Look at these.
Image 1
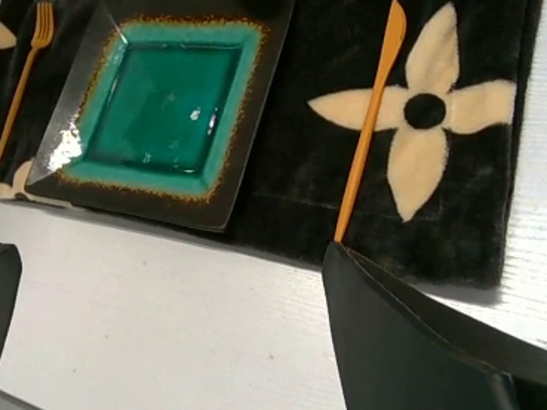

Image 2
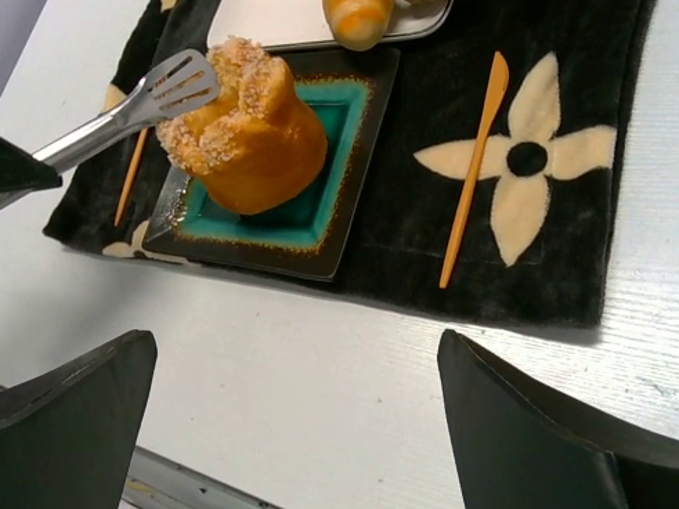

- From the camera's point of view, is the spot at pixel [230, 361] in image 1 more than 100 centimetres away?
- No
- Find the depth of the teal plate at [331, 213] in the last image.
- Around 43.1 centimetres
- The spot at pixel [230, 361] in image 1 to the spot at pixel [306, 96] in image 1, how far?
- Around 20.4 centimetres
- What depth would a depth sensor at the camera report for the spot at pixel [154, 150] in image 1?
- Around 47.7 centimetres
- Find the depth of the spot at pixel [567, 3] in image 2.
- Around 41.4 centimetres
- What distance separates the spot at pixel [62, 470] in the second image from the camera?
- Around 9.1 centimetres
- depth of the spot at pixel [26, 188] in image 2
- Around 38.2 centimetres
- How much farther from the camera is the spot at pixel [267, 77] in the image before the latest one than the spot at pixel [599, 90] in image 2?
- 7.4 centimetres
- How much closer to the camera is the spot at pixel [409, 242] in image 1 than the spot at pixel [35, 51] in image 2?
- 41.1 centimetres
